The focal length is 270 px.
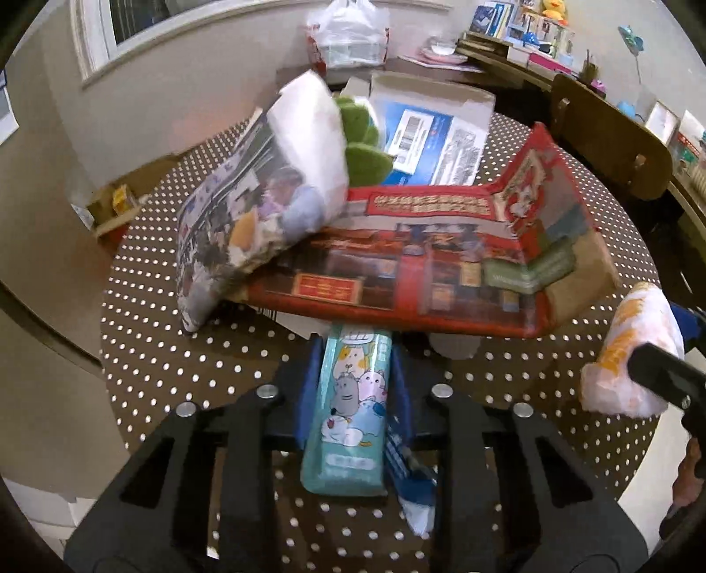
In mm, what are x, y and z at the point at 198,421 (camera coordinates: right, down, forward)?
(-46, 44, 61)

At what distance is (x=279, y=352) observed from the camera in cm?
13.4

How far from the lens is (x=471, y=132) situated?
0.514 feet

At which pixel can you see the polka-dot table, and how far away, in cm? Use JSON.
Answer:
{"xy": [185, 348], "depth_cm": 13.3}

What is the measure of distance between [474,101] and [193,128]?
117.4cm

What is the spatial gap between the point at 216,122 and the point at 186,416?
1.209 metres

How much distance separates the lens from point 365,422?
87 mm

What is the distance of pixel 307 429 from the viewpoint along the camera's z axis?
0.071 m

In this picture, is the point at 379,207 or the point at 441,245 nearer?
the point at 441,245

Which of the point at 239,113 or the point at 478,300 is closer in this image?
the point at 478,300

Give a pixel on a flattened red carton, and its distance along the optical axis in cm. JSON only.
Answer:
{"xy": [441, 265], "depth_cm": 11.8}

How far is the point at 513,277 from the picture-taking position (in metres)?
0.112

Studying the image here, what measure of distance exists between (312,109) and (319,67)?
93.3 centimetres

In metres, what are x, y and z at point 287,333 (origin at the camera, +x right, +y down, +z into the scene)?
(-0.036, 0.033, 0.141)

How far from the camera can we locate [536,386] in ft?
0.385

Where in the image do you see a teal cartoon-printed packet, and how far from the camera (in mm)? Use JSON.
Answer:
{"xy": [351, 414], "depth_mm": 90}

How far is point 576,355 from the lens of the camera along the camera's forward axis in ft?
0.407

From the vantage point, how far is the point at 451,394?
7.4 centimetres

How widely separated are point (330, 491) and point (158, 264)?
0.628ft

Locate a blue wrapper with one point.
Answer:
[410, 481]

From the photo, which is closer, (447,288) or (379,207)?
(447,288)

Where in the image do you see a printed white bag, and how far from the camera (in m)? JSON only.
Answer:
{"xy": [264, 198], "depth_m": 0.114}
